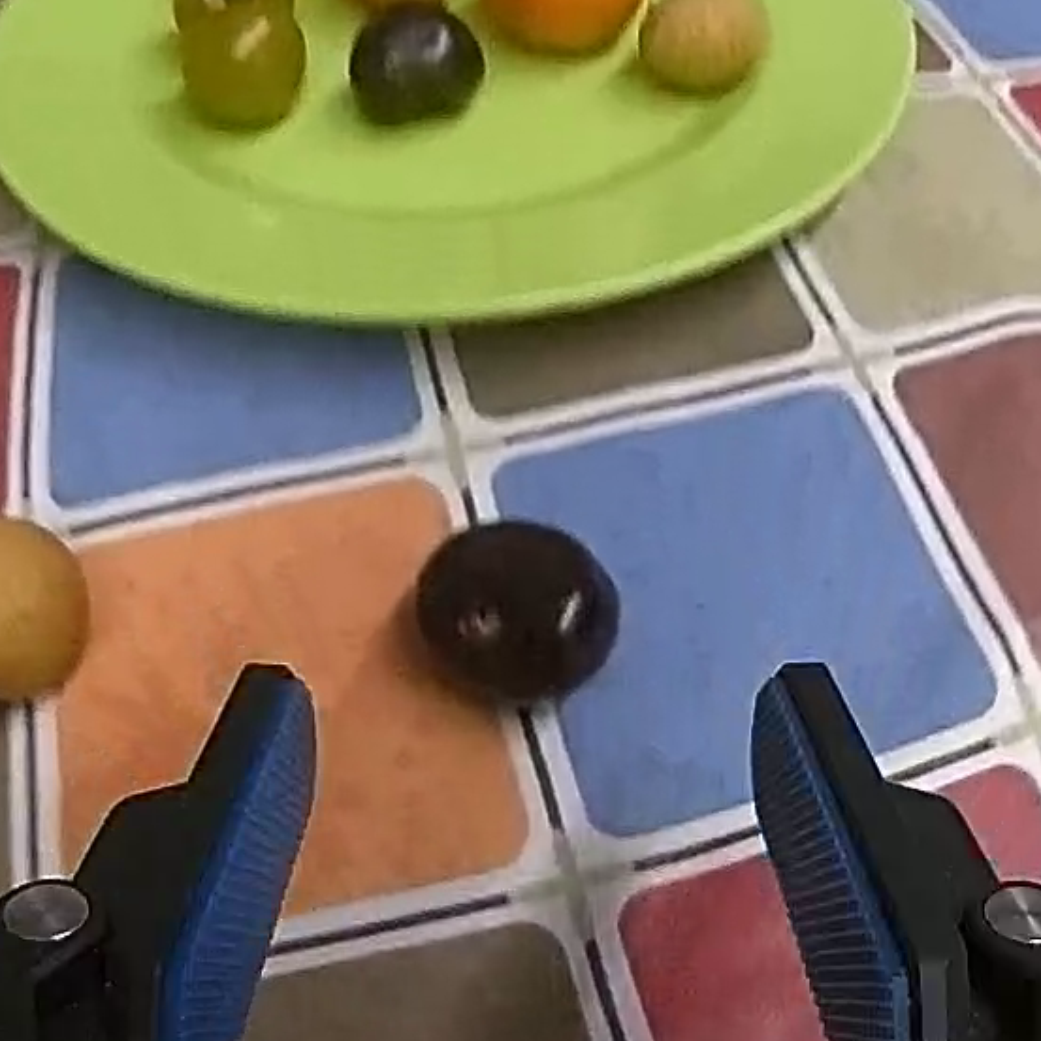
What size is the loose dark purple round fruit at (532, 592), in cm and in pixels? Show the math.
Actual size ≈ 2.8 cm
Edges: (443, 682), (583, 542)
Size in pixels = √((583 − 443)² + (682 − 542)²) = 198 px
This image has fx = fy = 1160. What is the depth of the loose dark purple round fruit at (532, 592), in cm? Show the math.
Depth = focal length × actual size / size in pixels = 1160 × 2.8 / 198 = 16.4 cm
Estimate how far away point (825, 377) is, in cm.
21.0
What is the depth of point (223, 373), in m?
0.210
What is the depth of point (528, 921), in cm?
14.6
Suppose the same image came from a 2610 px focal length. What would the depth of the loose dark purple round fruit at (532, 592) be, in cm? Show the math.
Depth = focal length × actual size / size in pixels = 2610 × 2.8 / 198 = 36.9 cm
